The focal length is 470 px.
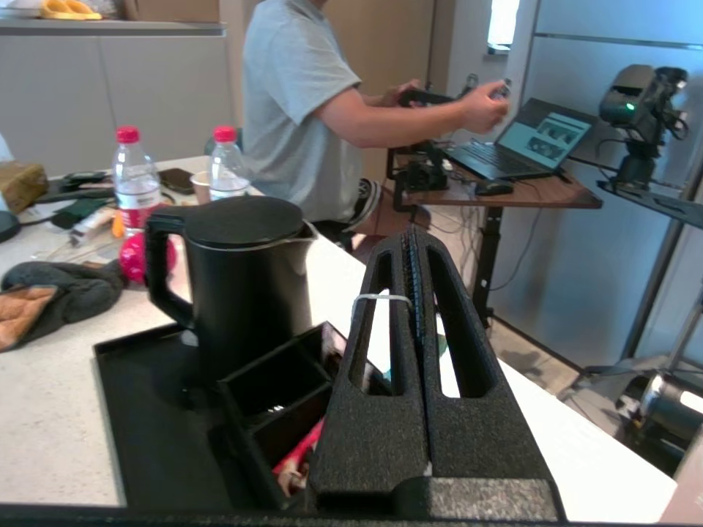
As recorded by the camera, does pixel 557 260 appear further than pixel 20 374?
Yes

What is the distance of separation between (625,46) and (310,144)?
0.98 meters

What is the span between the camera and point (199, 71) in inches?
85.14

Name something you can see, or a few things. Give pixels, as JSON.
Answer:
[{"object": "thin white string", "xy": [382, 297]}]

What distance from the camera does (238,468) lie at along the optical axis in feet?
1.43

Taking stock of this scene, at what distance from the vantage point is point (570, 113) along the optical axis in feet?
4.64

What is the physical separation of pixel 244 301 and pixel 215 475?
16.0 cm

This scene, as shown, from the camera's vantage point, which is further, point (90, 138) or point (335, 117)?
point (90, 138)

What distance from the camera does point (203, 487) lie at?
0.42m

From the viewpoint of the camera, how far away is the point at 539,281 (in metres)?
1.77

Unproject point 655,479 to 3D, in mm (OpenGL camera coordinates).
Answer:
(275, -196, -415)

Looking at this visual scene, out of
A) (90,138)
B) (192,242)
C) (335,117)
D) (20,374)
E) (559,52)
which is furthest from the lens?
(90,138)

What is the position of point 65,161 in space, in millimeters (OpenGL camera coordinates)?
(-1171, 419, -1978)

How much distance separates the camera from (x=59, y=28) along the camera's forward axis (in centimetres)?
182.1

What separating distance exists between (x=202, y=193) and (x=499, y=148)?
3.440 ft

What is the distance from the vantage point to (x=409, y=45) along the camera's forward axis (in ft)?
9.51

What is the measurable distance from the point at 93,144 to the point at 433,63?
2.09 meters

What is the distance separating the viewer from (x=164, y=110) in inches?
83.93
